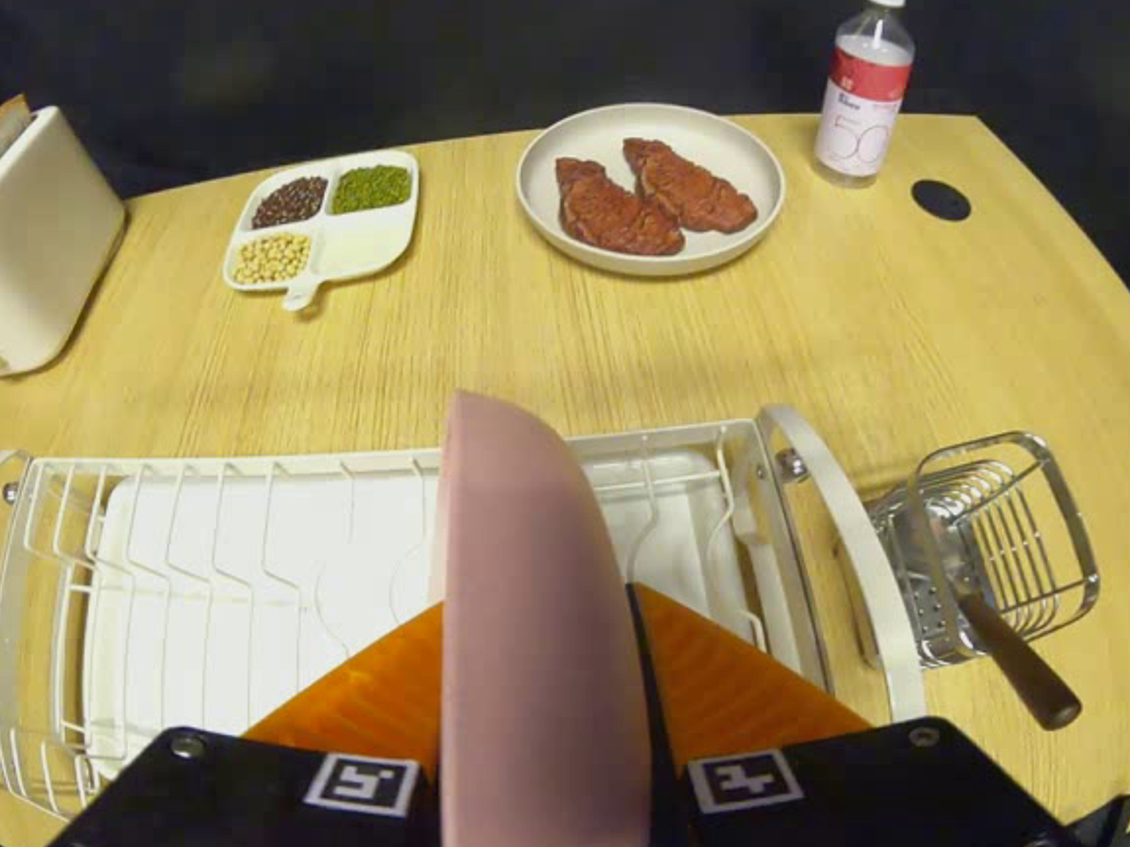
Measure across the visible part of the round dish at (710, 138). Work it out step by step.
Physical size ≈ 19.0 cm
Edges: (518, 179), (782, 200)
Size in the image = √((782 − 518)² + (200 − 179)²) = 265 px
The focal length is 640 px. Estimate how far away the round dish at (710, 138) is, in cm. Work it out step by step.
Distance from the camera = focal length × physical size ÷ size in the image = 640 × 19.0 ÷ 265 = 45.9 cm
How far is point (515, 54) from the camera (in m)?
0.534
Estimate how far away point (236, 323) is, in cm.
40.6
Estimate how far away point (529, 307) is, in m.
0.396
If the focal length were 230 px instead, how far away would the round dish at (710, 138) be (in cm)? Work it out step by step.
Distance from the camera = focal length × physical size ÷ size in the image = 230 × 19.0 ÷ 265 = 16.5 cm
